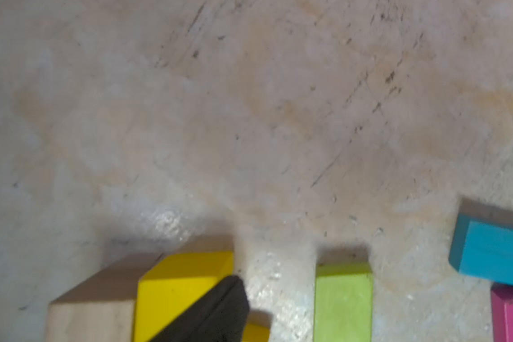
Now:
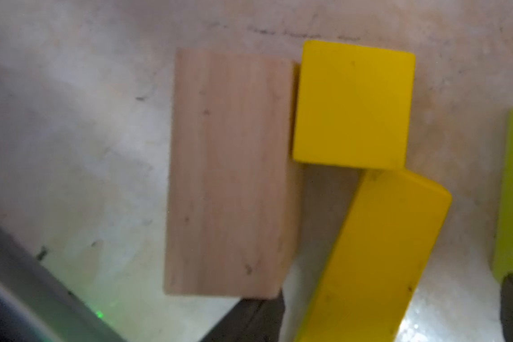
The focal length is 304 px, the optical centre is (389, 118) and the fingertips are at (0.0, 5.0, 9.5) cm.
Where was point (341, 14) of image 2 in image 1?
[186, 220]
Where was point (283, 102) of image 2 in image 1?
[125, 329]
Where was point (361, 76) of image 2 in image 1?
[178, 298]
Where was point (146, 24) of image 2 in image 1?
[27, 252]
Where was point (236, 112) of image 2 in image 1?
[89, 340]
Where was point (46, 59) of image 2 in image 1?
out of view
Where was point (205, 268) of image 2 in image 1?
out of view
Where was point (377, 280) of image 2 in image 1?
out of view
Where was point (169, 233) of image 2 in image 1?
out of view
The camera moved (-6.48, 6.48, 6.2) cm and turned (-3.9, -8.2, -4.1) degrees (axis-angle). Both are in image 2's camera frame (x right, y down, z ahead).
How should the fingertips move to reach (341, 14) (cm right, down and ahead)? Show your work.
Match in image 1: (186, 220)
Lens distortion: small, but non-square pixels can throw off triangulation
Estimated depth ~ 10.7 cm
Right of the camera ~ -1.7 cm
Down from the camera ~ -3.4 cm
Offset = (right, down, depth) - fingertips = (-1.7, -3.4, 10.7) - (0.0, 5.0, 9.5) = (-1.7, -8.4, 1.2) cm
Would the fingertips close on that exact spot? no
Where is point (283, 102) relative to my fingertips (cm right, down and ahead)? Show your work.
Match in image 1: (125, 329)
Lens distortion: small, but non-square pixels can throw off triangulation
Estimated depth ~ 7.7 cm
Right of the camera = (x - centre x) * depth / focal length = (283 - 389) * 7.7 / 304 = -2.7 cm
Down from the camera = (y - centre y) * depth / focal length = (102 - 118) * 7.7 / 304 = -0.4 cm
Offset = (right, down, depth) - fingertips = (-2.7, -0.4, 7.7) - (0.0, 5.0, 9.5) = (-2.7, -5.4, -1.8) cm
Would the fingertips close on that exact spot? no
